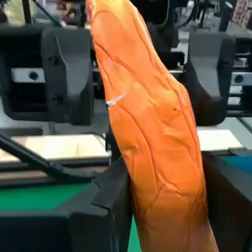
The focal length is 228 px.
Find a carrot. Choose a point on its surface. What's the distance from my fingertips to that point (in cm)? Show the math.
Where the fingertips would meet: at (162, 164), depth ≈ 10.9 cm
Carrot: at (155, 141), depth ≈ 8.5 cm
Forward = object depth - fingertip depth = 8.5 - 10.9 = -2.4 cm
Right of the fingertips ≈ -0.5 cm
Down from the fingertips ≈ -1.3 cm
Distance = √(forward² + right² + down²) = √((-2.4)² + (-0.5)² + (-1.3)²) = 2.8 cm
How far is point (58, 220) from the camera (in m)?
0.039
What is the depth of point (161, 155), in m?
0.085
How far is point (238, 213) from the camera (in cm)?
6.5
